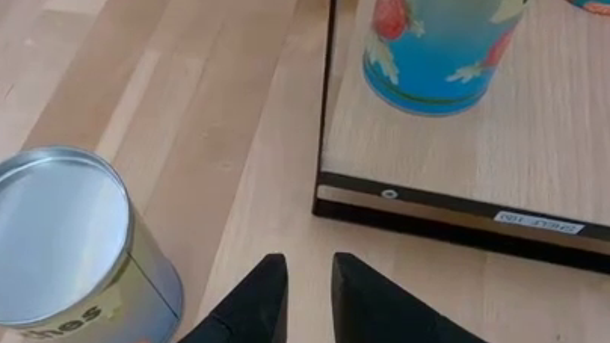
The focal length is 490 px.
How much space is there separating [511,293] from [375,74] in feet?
0.434

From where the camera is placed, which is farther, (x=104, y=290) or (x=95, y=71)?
(x=95, y=71)

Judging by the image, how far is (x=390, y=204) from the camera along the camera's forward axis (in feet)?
0.826

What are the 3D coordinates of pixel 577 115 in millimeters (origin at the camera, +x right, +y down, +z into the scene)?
(137, -28, 261)

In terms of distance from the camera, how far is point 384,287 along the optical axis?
0.087m

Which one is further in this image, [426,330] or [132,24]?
[132,24]

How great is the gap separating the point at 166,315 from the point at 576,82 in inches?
9.54

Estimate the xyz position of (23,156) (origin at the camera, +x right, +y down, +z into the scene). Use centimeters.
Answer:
(-10.7, -0.6, 17.6)

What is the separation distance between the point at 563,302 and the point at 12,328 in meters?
0.251

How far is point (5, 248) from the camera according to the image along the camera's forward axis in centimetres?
16.1

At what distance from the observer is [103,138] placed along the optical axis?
0.974 feet

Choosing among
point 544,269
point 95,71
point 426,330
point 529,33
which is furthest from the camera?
point 95,71

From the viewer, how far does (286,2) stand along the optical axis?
0.364m

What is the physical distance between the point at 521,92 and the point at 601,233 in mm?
80

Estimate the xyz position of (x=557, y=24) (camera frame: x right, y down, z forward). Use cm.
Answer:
(14.4, -8.4, 29.5)

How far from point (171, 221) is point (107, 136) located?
75 millimetres

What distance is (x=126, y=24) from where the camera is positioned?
1.143 ft

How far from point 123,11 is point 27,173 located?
219mm

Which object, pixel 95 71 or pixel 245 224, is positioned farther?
pixel 95 71

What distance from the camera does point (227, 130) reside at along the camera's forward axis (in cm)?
30.3

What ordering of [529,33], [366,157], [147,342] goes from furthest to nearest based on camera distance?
[529,33], [366,157], [147,342]

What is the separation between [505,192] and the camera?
0.237 meters

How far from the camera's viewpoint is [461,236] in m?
0.269
